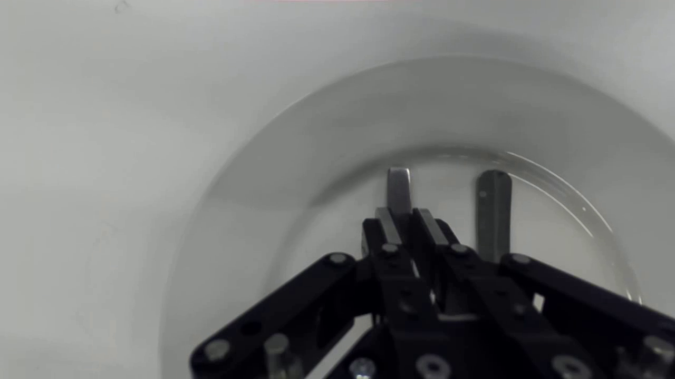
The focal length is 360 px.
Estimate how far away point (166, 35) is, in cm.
19.6
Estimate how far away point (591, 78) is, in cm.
18.9
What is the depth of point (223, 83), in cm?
19.3
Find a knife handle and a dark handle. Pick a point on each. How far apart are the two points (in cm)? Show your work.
Knife handle: pixel (398, 189), depth ≈ 17.2 cm
Dark handle: pixel (493, 216), depth ≈ 17.1 cm
Gap in the image plane ≈ 4.7 cm
Depth gap = 17.2 − 17.1 = 0.1 cm
Distance = √(gap in the image plane² + depth gap²) = √(4.7² + 0.1²) = 4.7 cm
